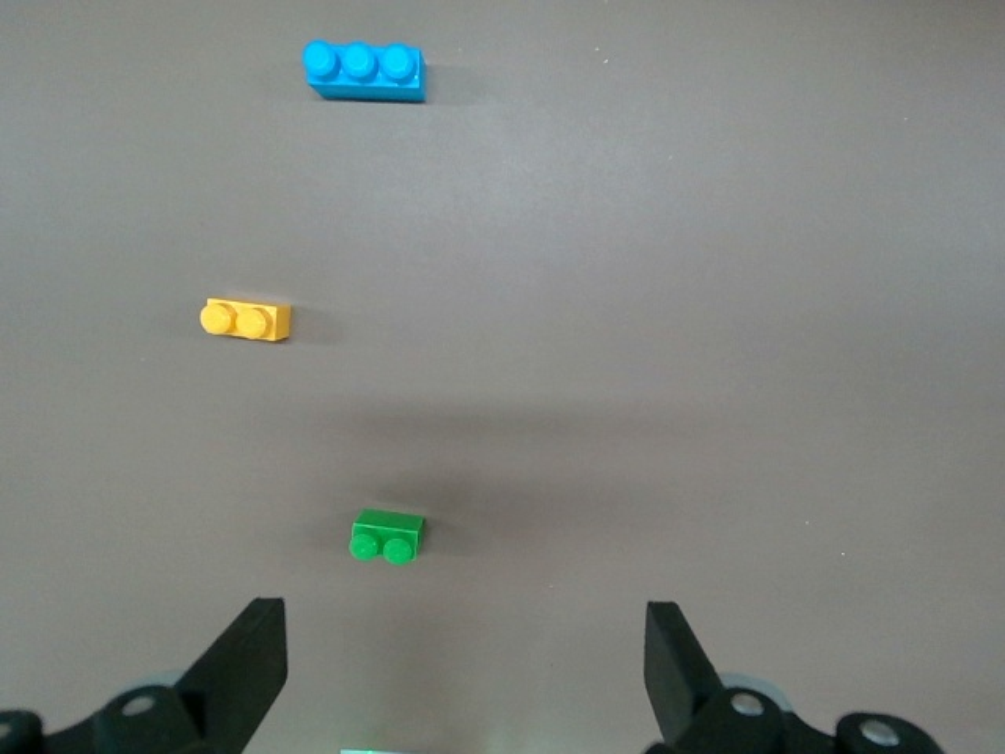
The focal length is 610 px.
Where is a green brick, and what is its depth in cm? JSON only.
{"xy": [388, 536], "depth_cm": 58.0}
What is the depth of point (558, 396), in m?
0.594
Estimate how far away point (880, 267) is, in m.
0.572
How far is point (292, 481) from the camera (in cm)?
61.0
